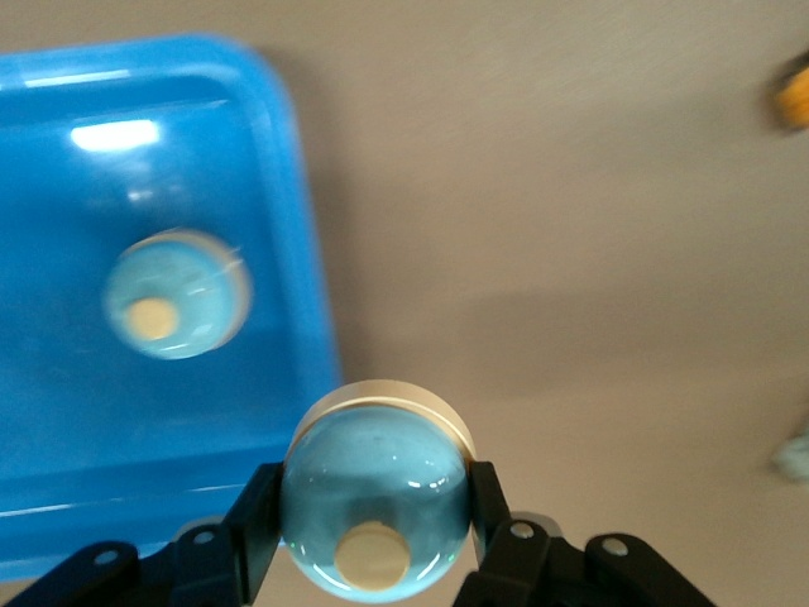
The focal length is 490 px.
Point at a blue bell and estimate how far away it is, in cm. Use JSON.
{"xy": [376, 492], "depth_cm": 12.7}
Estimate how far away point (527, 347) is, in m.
0.278
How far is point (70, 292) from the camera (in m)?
0.254
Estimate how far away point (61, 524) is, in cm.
28.8
